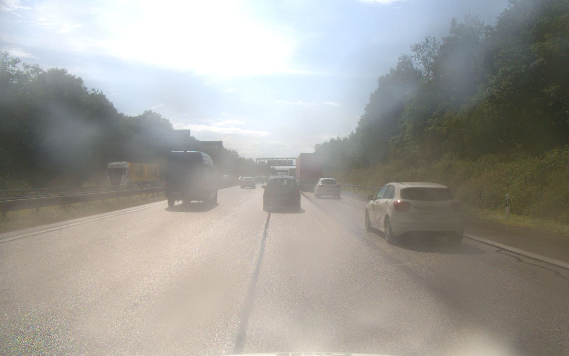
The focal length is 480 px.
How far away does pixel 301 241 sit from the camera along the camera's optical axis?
1160 cm

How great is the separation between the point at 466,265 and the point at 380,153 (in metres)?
62.1

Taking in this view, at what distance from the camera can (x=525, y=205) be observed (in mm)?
22322

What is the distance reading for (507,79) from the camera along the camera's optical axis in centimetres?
3000

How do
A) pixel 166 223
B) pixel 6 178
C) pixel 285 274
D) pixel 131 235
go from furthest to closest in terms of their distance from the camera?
pixel 6 178, pixel 166 223, pixel 131 235, pixel 285 274

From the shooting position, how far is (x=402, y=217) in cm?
1064

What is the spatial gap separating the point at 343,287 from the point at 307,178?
4677cm

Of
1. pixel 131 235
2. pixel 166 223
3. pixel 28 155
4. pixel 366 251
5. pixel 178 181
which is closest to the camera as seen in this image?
pixel 366 251

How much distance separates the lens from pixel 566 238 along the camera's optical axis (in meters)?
12.8

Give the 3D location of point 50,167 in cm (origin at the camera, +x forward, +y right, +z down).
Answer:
(7456, -3719, -118)

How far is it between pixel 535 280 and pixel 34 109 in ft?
219

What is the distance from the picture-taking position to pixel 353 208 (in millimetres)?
25040

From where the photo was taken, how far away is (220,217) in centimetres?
1822

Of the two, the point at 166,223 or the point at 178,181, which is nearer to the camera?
the point at 166,223

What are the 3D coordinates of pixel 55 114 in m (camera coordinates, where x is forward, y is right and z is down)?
(72.58, -35.43, -8.75)

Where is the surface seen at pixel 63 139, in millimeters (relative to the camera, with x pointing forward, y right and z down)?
(65459, -30895, -4683)

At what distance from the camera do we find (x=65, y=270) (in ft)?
25.5

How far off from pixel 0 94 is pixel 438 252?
6514 cm

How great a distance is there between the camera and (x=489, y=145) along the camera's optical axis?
37.1 meters

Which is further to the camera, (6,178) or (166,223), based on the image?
(6,178)

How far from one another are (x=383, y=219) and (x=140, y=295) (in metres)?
7.30

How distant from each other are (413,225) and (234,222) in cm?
763
